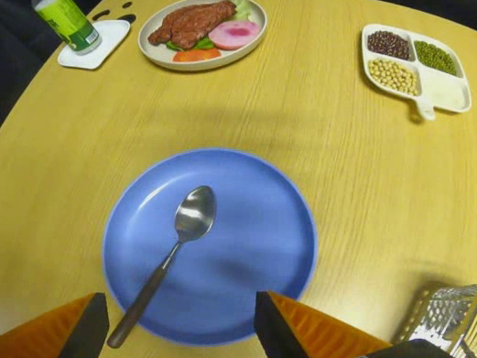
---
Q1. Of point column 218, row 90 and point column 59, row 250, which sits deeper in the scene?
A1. point column 218, row 90

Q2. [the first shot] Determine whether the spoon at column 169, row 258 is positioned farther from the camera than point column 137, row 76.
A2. No.

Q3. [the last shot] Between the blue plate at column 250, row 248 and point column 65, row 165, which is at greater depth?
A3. point column 65, row 165

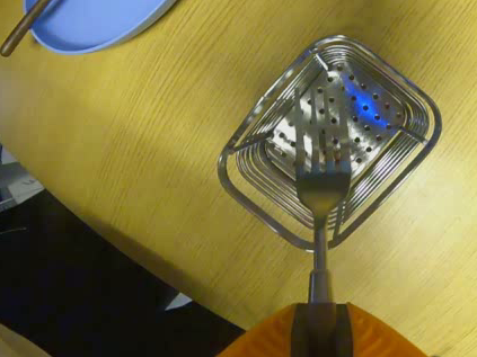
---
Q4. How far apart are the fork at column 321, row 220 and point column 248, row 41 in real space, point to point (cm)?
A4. 17.3

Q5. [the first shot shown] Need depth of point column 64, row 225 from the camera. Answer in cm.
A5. 31.2

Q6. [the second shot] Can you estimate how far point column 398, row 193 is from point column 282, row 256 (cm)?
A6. 10.6

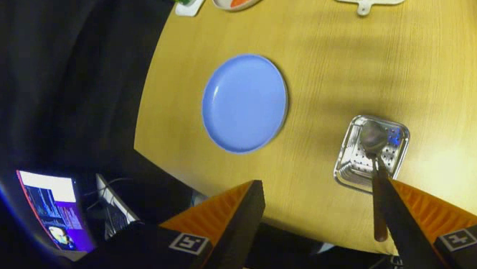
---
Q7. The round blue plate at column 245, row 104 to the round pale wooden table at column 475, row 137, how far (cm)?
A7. 41.0

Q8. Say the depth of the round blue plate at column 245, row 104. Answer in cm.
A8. 46.0

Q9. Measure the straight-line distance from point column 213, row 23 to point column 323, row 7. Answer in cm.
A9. 29.8

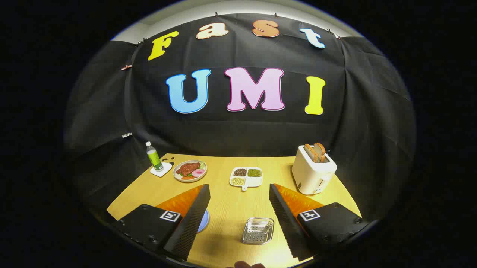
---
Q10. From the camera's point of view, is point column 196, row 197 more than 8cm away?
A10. Yes.

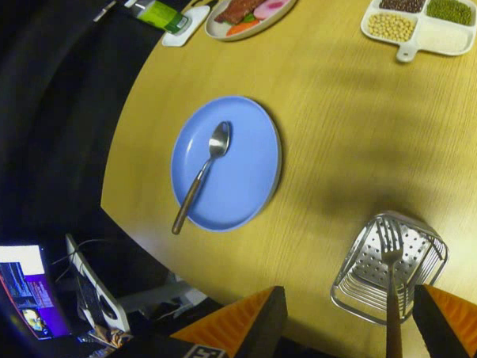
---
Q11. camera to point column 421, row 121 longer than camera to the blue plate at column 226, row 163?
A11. No.

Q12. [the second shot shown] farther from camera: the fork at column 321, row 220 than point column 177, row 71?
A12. No.

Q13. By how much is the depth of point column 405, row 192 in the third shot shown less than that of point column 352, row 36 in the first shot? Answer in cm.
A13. 27.5

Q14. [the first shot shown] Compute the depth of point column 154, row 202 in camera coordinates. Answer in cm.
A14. 29.4

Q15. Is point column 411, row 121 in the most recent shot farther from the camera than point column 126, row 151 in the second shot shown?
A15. No.

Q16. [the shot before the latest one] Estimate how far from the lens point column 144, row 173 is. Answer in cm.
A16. 58.2

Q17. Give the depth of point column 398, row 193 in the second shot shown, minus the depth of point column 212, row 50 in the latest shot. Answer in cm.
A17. -21.6

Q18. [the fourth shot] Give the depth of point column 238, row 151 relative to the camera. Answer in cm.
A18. 81.6

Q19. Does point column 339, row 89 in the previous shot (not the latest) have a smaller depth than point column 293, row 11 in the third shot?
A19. No.

